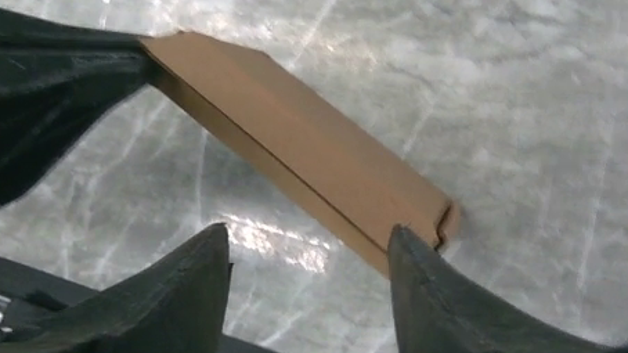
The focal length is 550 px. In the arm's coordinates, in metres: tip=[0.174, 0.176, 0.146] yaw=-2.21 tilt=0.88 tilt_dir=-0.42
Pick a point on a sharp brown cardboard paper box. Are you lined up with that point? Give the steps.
Sharp brown cardboard paper box: pixel (324, 161)
Spot straight below the gripper: (345, 221)
Error right in the picture ≈ -0.008 m
Error up in the picture ≈ 0.021 m
Picture right, in the arm's axes = (cos(yaw), sin(yaw)) = (cos(-2.21), sin(-2.21)) = (-0.597, -0.803)
Picture up, in the arm's axes = (-sin(yaw), cos(yaw)) = (0.803, -0.597)
Move = error right × picture right + error up × picture up = -0.008 × (-0.597, -0.803) + 0.021 × (0.803, -0.597) = (0.022, -0.006) m
Goal = tip + move = (0.174, 0.176) + (0.022, -0.006) = (0.196, 0.170) m
Length of the move = √(0.022² + (-0.006)²) = 0.023 m
Lined up (within 0.02 m)? 0.023 ≥ 0.02, so no
